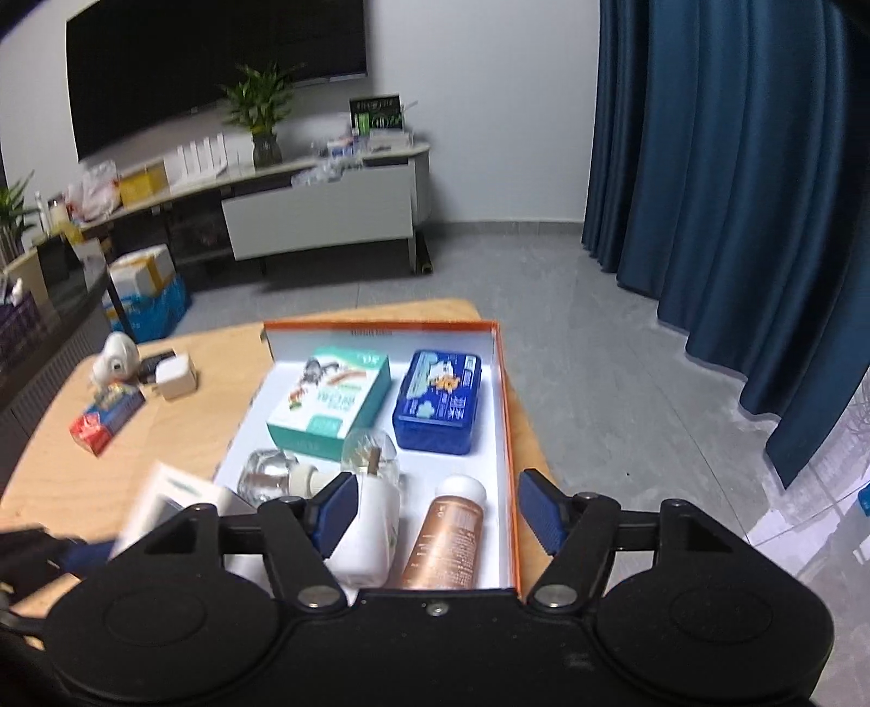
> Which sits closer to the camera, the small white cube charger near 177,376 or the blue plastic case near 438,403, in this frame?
The blue plastic case
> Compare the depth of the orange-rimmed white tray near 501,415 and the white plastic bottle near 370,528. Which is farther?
The orange-rimmed white tray
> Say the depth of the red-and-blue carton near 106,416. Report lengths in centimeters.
Roughly 32.5 centimeters
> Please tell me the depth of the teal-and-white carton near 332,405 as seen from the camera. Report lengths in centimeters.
Roughly 30.8 centimeters
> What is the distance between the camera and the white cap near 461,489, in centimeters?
Roughly 24.9 centimeters
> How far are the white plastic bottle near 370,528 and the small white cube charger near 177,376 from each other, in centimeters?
Roughly 29.2 centimeters
